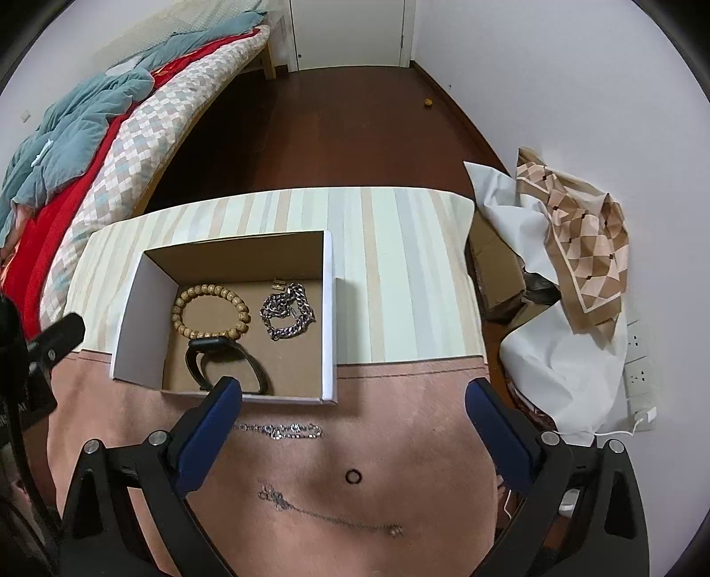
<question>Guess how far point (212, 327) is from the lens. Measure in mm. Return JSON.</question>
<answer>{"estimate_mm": 233}</answer>
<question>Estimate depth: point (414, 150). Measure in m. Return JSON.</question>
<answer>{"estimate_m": 1.003}</answer>
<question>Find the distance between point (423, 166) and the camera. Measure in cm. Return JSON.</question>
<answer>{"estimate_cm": 95.9}</answer>
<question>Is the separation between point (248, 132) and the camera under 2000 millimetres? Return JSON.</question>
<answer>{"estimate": true}</answer>
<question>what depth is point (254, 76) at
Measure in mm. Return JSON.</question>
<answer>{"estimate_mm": 1486}</answer>
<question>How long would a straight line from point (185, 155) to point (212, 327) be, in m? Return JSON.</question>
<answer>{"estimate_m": 1.320}</answer>
